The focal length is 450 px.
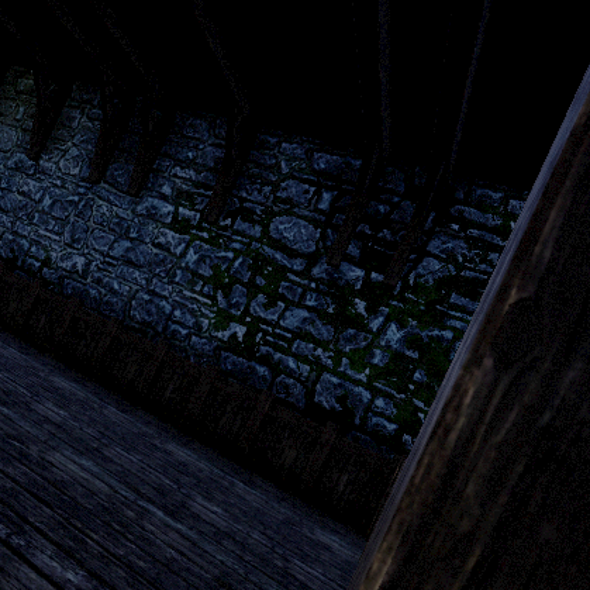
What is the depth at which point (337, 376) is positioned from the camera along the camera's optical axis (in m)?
6.59

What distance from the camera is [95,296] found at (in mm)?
7814

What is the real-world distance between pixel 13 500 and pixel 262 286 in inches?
203

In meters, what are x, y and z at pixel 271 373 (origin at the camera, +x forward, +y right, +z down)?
(6.78, -0.37, 1.21)

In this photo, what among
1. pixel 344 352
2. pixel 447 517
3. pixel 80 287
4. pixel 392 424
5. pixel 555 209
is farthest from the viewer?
pixel 80 287

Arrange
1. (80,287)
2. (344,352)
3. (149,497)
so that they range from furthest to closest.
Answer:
(80,287), (344,352), (149,497)

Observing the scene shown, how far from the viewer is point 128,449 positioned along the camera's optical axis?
4300mm

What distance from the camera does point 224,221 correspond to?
7.68 m

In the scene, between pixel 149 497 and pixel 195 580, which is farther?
pixel 149 497

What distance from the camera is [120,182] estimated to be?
8.37 metres

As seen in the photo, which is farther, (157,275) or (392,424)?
(157,275)

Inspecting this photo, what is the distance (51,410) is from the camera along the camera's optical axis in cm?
434

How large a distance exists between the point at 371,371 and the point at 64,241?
6137 mm

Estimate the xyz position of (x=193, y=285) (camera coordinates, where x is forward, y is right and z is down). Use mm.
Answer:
(7468, -1709, -159)

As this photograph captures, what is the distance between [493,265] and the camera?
6619 millimetres

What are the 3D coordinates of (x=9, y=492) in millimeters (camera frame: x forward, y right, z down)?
(2425, -1735, 1192)

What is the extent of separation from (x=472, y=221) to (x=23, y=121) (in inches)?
353

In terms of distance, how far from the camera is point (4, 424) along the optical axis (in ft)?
11.1

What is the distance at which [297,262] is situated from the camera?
721 cm

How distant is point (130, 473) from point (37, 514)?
1.37m

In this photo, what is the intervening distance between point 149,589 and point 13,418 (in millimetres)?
2284

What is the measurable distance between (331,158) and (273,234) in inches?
58.6

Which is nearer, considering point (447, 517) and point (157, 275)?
point (447, 517)
